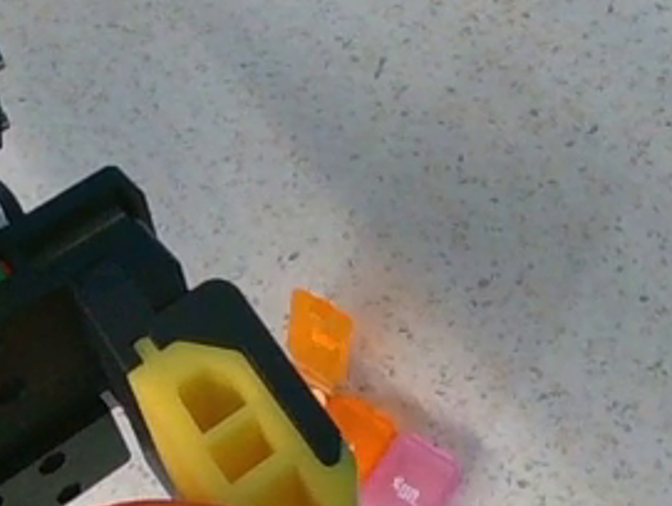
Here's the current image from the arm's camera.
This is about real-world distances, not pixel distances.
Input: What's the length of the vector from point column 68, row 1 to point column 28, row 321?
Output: ~16.0 in
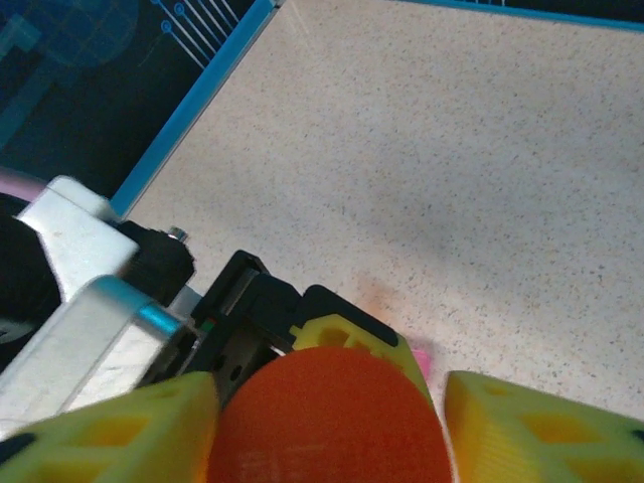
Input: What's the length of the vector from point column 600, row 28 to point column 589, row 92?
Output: ~3.3 in
